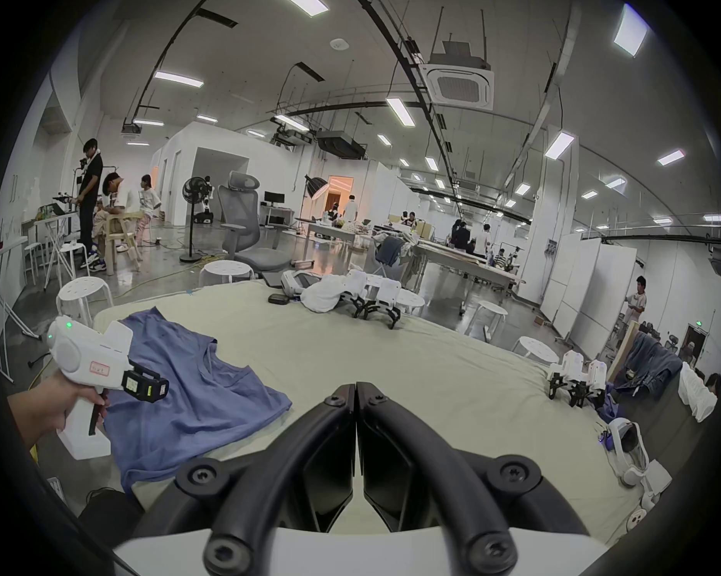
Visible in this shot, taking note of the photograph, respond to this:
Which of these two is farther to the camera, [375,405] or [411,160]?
[411,160]

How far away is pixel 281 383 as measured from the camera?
0.47m

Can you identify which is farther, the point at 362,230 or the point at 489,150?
the point at 489,150

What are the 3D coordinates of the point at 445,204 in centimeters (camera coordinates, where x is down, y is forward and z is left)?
(-286.2, 675.8, -289.6)

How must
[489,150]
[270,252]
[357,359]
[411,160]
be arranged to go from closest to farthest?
1. [357,359]
2. [270,252]
3. [489,150]
4. [411,160]

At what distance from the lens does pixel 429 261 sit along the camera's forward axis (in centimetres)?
235.4

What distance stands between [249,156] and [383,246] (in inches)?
248.81

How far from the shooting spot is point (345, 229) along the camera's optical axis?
2665mm

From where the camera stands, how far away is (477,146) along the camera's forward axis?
5583 millimetres

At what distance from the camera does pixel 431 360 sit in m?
0.71

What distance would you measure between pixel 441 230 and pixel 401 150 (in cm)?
311.2

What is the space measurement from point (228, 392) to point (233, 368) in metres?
0.09

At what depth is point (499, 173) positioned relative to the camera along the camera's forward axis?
5.82m

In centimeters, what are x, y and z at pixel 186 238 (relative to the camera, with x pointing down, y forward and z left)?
(-102.1, 350.9, 355.7)

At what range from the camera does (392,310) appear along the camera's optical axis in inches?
36.83

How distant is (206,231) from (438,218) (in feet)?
22.98

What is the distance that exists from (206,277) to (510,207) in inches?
313.39

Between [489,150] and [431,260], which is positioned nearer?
[431,260]

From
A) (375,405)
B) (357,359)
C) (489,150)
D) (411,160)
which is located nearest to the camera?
(375,405)

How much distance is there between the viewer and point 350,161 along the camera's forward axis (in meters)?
6.88

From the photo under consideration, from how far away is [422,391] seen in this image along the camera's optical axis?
548 mm

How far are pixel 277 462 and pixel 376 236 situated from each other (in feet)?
8.04

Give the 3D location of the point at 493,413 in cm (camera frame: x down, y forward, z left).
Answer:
(35.4, 48.0, -37.7)
